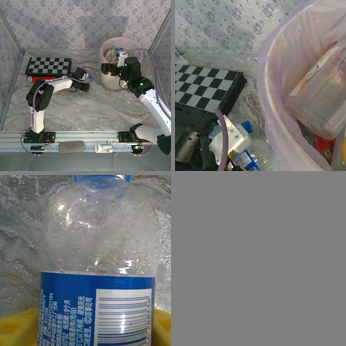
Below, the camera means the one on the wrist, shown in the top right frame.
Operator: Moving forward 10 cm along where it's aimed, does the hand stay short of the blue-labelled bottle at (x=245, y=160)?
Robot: yes
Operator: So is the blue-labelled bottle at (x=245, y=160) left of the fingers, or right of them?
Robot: I'm going with left.
